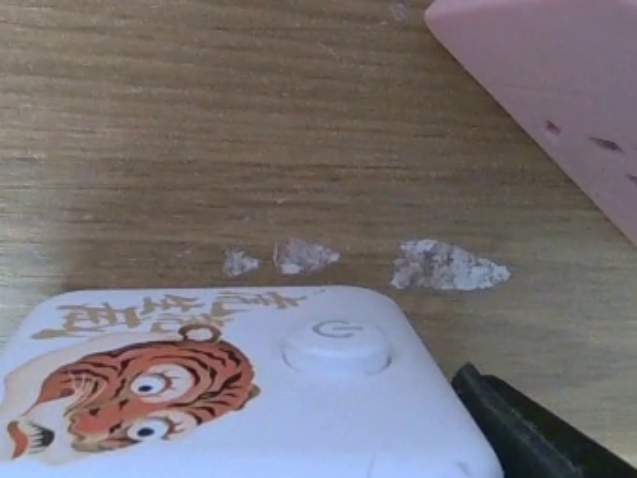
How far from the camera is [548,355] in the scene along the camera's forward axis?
0.13 m

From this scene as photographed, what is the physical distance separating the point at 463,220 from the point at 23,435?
0.07 m

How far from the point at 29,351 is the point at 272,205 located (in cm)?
4.4

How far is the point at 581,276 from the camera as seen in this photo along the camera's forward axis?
0.409ft

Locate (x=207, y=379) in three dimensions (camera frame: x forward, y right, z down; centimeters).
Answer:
(8.2, -1.2, 1.5)

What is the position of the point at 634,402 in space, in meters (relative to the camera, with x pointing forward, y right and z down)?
(0.131, 0.051, 0.026)

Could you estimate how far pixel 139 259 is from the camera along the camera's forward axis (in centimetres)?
11.5

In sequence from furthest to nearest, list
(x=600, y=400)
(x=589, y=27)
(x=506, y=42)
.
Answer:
(x=600, y=400) → (x=506, y=42) → (x=589, y=27)

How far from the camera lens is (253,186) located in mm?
115

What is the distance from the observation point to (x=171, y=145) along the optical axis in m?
0.11

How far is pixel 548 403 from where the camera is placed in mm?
130

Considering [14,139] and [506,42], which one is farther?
[14,139]

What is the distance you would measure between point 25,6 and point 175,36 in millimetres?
23

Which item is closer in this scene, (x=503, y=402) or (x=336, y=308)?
(x=503, y=402)

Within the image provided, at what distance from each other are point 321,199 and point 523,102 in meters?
0.03

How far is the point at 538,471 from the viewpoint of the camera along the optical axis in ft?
0.25

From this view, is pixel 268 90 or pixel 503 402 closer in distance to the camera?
pixel 503 402

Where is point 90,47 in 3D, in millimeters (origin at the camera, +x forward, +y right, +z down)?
(106, -34, -29)

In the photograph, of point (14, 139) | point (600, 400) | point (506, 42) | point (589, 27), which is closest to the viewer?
point (589, 27)

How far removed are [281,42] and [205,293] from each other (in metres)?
0.04

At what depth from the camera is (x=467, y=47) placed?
0.10 metres

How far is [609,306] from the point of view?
0.13m
